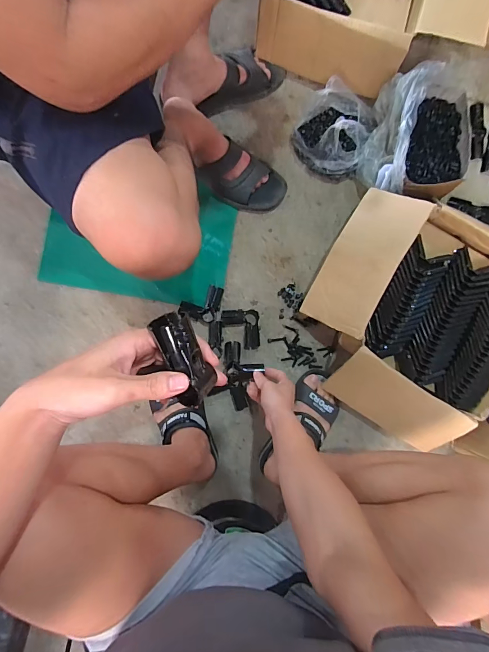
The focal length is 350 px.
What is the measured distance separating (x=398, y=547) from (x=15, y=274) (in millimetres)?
856

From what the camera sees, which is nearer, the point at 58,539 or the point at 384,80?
the point at 58,539

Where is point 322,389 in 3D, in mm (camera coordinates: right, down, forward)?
(168, 136, 750)

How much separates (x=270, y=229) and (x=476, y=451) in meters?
0.632

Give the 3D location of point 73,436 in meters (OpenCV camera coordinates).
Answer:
(-0.369, 0.239, 0.760)

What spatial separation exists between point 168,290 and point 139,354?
1.610 ft

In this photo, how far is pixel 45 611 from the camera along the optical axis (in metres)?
0.355

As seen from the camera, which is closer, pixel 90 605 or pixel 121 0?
pixel 121 0

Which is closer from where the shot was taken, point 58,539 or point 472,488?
point 58,539

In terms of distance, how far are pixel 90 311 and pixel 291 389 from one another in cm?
47.3

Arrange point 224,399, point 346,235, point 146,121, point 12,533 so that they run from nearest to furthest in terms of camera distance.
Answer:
point 12,533, point 146,121, point 346,235, point 224,399

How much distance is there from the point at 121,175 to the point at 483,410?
732 mm

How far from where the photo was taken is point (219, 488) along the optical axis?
76.8 centimetres

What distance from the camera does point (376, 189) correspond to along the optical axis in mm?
715

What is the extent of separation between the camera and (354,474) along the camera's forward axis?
0.548m

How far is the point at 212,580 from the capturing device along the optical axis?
475 millimetres

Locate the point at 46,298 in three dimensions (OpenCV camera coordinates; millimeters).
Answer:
(-431, -59, 764)

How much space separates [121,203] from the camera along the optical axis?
38.5 centimetres

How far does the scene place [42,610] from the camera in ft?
1.156

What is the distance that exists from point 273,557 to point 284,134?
0.823m

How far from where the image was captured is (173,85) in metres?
0.691

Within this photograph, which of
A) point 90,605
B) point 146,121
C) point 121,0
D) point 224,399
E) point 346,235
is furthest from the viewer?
point 224,399

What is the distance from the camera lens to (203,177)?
2.457 feet
